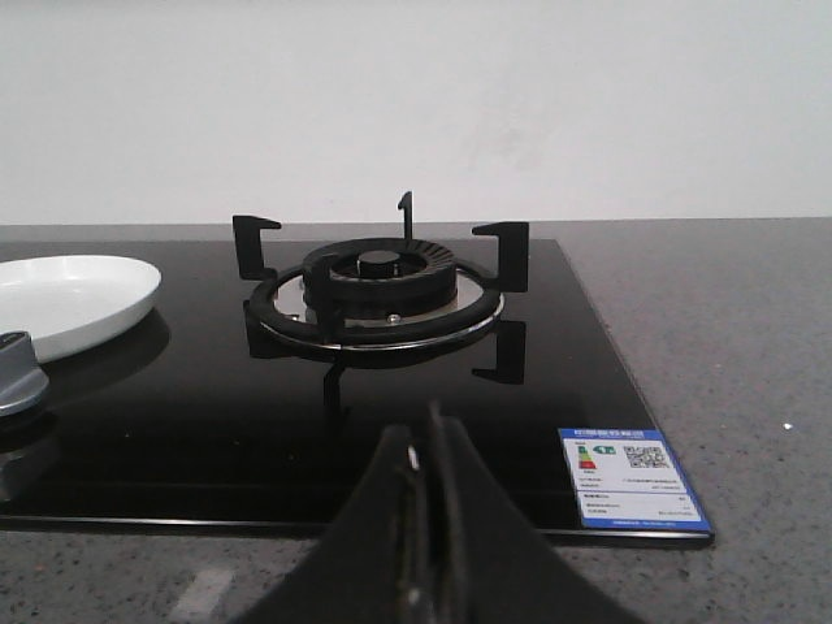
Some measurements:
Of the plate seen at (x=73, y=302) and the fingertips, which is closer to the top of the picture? the plate seen at (x=73, y=302)
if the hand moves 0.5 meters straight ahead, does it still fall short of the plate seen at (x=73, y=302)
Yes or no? no
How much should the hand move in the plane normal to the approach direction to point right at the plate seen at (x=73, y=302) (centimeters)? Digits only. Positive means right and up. [-25.2, -9.7]
